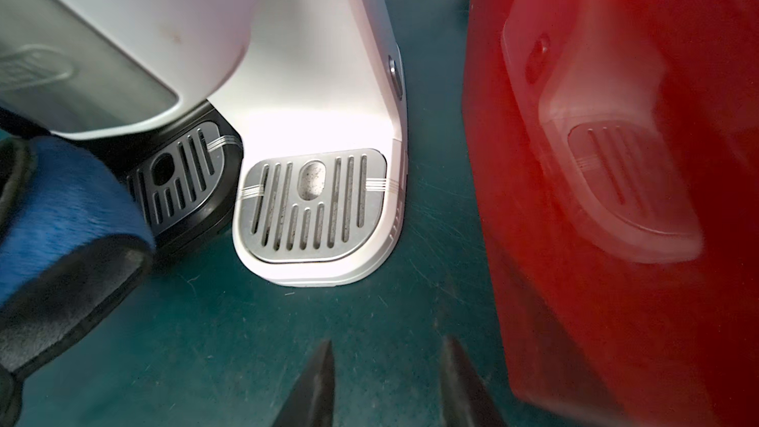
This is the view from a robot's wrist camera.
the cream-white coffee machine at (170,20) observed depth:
0.083 metres.
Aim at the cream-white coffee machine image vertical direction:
Up.
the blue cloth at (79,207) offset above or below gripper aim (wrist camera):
Up: 0.010 metres.
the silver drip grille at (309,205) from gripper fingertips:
0.145 metres.
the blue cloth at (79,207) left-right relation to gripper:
Left.
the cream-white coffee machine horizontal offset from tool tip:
Left: 0.051 metres.
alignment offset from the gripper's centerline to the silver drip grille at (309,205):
Left: 0.046 metres / down: 0.028 metres.
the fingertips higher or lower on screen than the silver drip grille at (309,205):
Lower.
